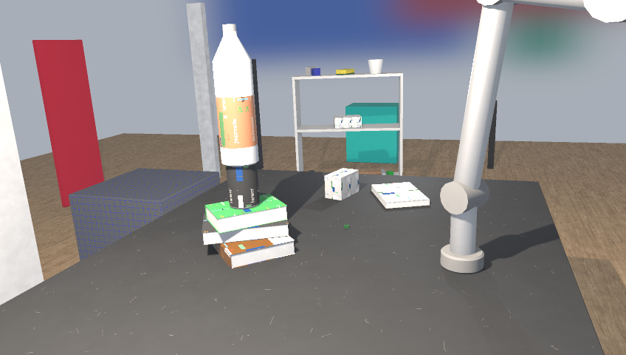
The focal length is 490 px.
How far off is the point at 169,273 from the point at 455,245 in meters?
0.620

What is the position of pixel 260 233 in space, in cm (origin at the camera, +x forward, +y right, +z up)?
(115.4, -12.3, -13.1)

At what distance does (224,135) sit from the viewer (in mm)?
1114

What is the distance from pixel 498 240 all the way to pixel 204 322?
0.715m

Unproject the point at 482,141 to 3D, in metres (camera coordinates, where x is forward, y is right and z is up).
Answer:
(0.946, 0.327, 0.069)

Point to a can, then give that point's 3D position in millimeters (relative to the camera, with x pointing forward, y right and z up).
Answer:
(243, 186), at (1147, -163, -20)

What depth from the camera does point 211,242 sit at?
113.8 cm

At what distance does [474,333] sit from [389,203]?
0.653 meters

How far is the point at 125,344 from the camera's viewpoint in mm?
821

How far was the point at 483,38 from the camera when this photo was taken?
34.86 inches

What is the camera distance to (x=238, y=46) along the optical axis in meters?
1.079

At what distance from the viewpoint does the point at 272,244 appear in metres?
1.123

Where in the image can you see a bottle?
(235, 100)

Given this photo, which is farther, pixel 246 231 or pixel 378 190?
pixel 378 190

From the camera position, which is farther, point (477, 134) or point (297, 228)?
point (297, 228)

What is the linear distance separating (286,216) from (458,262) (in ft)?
1.353

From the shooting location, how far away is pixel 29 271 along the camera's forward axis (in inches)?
76.59

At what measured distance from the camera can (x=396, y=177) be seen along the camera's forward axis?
175.8 centimetres

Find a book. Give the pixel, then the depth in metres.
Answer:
(399, 195), 1.490 metres

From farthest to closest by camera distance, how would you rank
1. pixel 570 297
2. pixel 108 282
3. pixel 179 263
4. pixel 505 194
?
1. pixel 505 194
2. pixel 179 263
3. pixel 108 282
4. pixel 570 297
